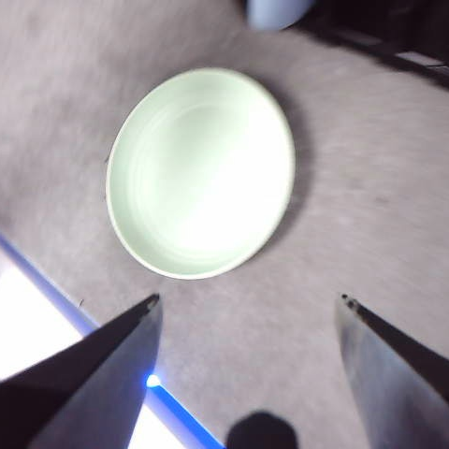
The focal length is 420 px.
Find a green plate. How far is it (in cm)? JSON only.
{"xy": [200, 170], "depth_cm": 41.6}
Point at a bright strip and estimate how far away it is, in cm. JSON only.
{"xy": [35, 319], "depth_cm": 47.8}
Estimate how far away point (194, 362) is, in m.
0.40
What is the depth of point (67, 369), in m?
0.08
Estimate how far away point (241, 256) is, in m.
0.36
